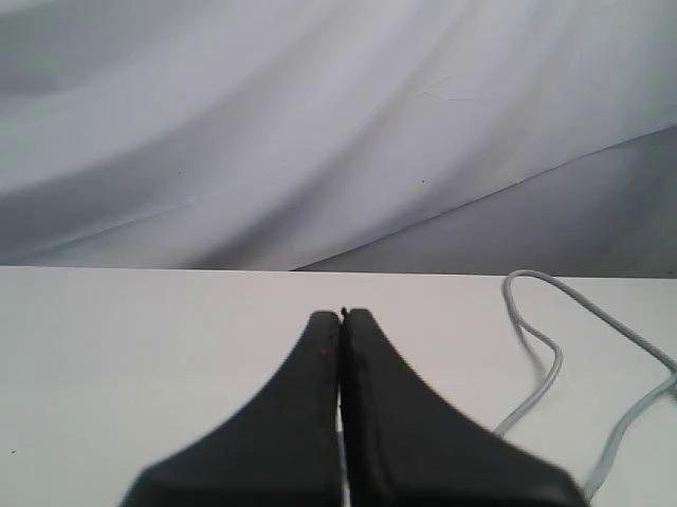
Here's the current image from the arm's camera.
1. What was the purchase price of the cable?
The photograph does not indicate the price of the cable.
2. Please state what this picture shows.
The picture shows a dark gripper extending over a pale, flat surface, with a grey cable on the right and a draped cloth behind.
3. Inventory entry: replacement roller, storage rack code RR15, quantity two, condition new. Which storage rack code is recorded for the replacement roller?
RR15
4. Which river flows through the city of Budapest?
The Danube
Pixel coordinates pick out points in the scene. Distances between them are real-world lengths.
5. How far off is the spot at x=46, y=75 from the spot at x=374, y=129?
approximately 508 millimetres
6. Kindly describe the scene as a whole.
A pale, largely empty surface fills the lower part of the view, with the dark jaws of a gripper at the bottom centre. A grey cable lies in bends on the right-hand side. Behind the surface hangs a light grey fabric with soft folds, with a darker grey area at the right.
